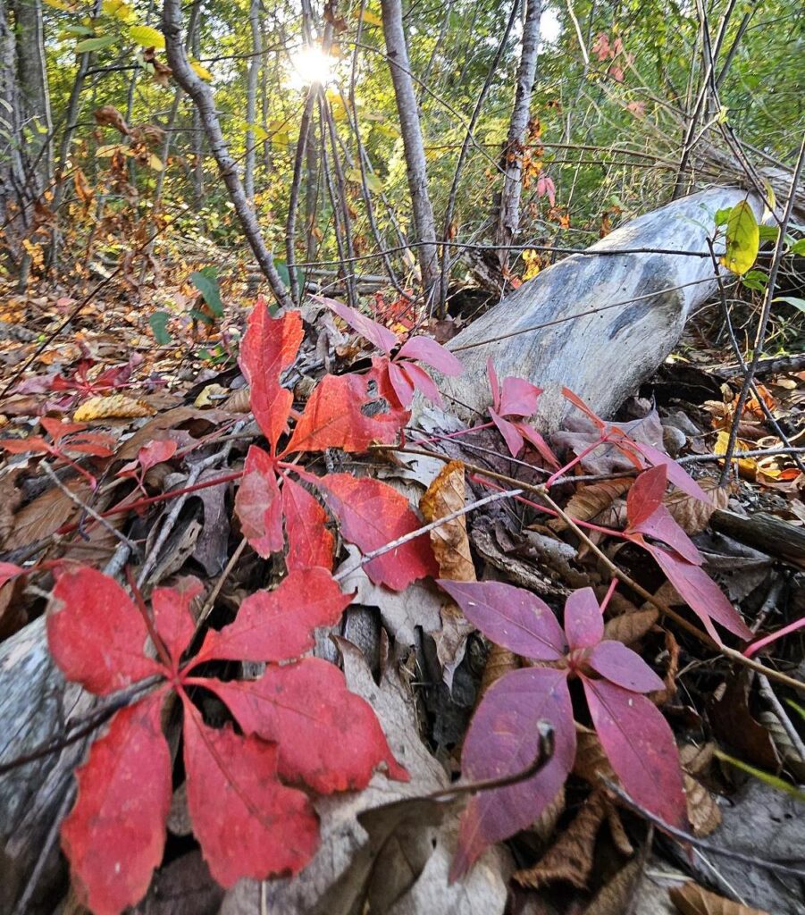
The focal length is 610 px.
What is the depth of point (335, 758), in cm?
32.6
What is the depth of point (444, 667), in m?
0.46
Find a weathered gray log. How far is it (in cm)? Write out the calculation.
Location: (599, 314)
Edges: (456, 410), (760, 204)
Span in pixels = √((760 - 456)² + (410 - 204)²) = 367 px
Actual span ≈ 60.0 cm
Depth = focal length · actual span / span in pixels = 610 · 60.0 / 367 = 99.7 cm
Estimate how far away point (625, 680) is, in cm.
38.0
